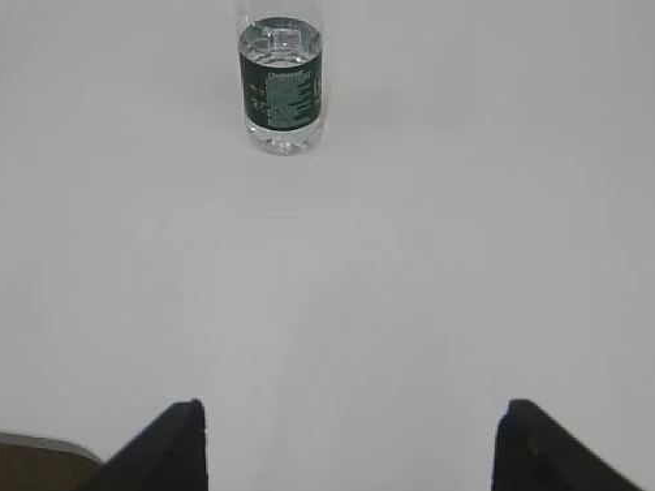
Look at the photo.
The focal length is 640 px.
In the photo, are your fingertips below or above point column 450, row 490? Above.
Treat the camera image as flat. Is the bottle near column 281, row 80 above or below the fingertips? Above.
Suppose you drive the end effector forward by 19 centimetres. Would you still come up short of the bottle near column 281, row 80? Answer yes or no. Yes.
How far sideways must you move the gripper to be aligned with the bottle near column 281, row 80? 3.7 centimetres left.
